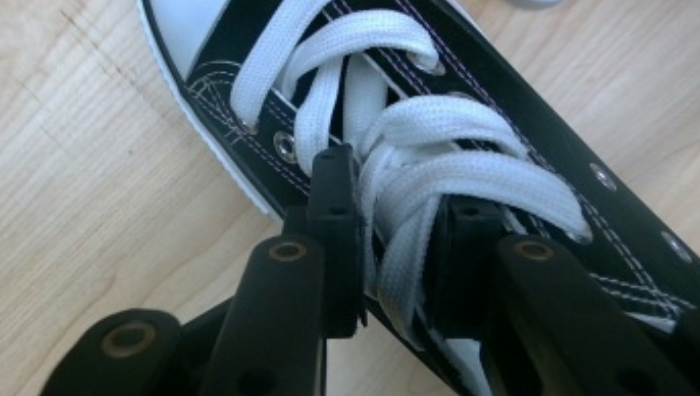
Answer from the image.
Question: i need the depth for the point at (347, 64)
Reply in plain English.
Answer: The depth is 12.9 centimeters.

Question: Is the point at (207, 86) less than 10 centimeters out from the lens? (yes/no)
Answer: no

Question: Can you tell how far the point at (603, 109) is from the camera? Reply in plain English.
Answer: The camera is 19.3 centimeters from the point at (603, 109).

Question: Which has the lower depth value, the point at (243, 3) or the point at (517, 47)? Reply in plain English.
Answer: the point at (243, 3)

